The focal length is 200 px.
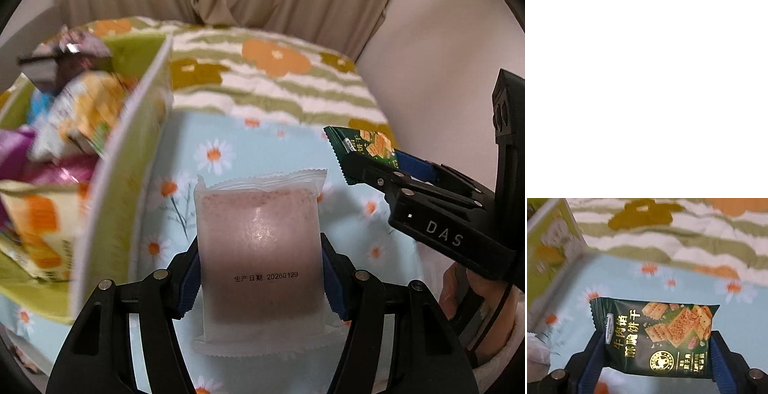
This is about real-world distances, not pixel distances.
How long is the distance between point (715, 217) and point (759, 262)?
21.5 cm

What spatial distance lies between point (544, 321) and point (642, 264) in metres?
0.172

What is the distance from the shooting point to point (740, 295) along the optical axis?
0.770 feet

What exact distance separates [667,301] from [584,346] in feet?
0.387

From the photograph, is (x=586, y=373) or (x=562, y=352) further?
(x=562, y=352)

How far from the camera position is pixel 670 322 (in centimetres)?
10.5

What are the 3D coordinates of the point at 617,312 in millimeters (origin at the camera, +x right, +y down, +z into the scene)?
(-17, 9, 110)

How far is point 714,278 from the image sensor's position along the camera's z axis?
0.867ft

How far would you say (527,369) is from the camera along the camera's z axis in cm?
9.8

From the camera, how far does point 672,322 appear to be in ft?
0.344

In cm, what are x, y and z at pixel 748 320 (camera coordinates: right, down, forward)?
(11.9, 3.0, 21.0)

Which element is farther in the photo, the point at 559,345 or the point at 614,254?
the point at 614,254

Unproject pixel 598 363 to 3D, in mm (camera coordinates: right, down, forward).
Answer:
(-25, 35, 95)

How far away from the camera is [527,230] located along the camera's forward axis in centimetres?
20.1

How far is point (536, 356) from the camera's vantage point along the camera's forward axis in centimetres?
10.5

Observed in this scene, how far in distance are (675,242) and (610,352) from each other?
493mm

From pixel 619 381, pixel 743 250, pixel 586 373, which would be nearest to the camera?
pixel 586 373

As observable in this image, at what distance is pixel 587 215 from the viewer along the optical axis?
2.471 ft

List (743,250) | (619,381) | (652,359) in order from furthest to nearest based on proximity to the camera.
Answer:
(743,250)
(619,381)
(652,359)

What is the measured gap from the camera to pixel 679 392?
18.1 centimetres

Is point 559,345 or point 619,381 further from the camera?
point 559,345

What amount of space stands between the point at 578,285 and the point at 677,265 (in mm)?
298

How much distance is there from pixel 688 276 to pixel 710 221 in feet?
1.231
